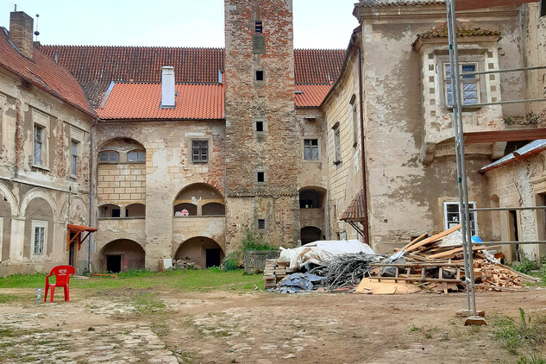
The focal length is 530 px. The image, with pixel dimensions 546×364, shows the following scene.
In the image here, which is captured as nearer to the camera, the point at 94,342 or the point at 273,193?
the point at 94,342

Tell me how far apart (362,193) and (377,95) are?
3.30 meters

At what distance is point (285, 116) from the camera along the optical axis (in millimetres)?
25875

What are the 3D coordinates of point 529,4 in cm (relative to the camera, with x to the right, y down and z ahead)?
(791, -547, 1642)

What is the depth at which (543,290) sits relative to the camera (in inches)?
438

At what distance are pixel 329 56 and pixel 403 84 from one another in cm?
1713

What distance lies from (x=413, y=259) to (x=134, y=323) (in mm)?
7039

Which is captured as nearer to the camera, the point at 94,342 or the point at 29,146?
the point at 94,342

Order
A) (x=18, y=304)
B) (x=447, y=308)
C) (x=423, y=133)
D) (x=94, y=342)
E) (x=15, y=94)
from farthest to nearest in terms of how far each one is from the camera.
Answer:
(x=15, y=94) → (x=423, y=133) → (x=18, y=304) → (x=447, y=308) → (x=94, y=342)

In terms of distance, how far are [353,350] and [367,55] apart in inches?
501

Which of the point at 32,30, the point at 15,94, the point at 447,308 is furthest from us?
the point at 32,30

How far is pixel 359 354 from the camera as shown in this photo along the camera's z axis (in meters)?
5.52

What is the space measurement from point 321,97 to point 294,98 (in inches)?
100

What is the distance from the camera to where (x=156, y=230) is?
25953mm

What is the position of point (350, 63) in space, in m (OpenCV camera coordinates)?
(2.82, -4.31, 19.34)

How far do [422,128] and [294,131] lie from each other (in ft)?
33.1

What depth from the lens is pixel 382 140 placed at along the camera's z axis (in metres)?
16.6

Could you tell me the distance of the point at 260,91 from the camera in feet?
85.2

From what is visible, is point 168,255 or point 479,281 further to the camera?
point 168,255

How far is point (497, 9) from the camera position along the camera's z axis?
16812 millimetres

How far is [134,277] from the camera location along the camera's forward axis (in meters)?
22.4

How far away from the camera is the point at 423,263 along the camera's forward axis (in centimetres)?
1216

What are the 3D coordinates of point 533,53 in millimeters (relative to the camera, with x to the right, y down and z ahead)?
(7859, -3864, 16047)
